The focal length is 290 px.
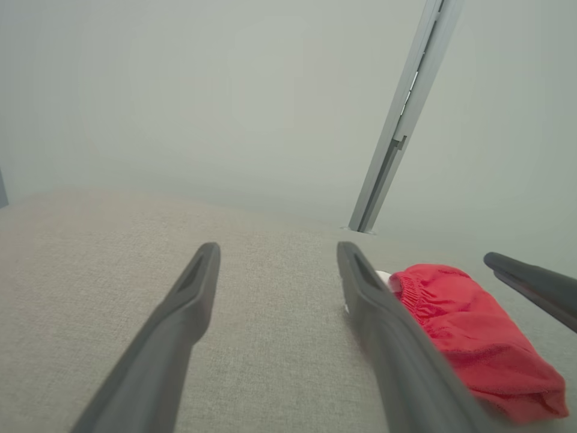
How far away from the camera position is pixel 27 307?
0.739 feet

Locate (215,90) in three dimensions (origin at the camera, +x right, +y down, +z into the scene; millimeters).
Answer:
(-158, -274, 647)

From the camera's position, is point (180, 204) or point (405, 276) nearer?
point (405, 276)

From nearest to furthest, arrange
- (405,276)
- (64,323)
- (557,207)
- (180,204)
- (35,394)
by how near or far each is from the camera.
(35,394)
(64,323)
(405,276)
(180,204)
(557,207)

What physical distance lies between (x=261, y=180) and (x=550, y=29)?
707 millimetres

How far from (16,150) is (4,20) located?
11.01 inches

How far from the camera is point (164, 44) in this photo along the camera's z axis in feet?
1.97

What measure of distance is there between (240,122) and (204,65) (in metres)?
0.14

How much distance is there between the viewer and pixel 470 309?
0.27 m

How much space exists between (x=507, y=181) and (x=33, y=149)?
117.6 cm

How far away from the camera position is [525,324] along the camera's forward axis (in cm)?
33.6

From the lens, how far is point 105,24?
573mm

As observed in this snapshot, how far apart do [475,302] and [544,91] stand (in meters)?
0.67

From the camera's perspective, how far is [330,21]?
60.8cm

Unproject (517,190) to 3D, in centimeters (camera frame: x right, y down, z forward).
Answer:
(59.6, -6.7, 76.0)

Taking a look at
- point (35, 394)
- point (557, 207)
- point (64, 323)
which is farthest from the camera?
point (557, 207)

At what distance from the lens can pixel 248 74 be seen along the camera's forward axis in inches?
25.14

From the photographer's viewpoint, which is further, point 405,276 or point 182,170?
point 182,170

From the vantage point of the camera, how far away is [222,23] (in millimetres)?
596

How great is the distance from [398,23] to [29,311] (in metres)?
0.75

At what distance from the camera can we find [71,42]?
1.901 feet

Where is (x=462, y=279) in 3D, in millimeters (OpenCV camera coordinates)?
(188, 68, 313)

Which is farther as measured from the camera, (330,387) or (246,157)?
(246,157)
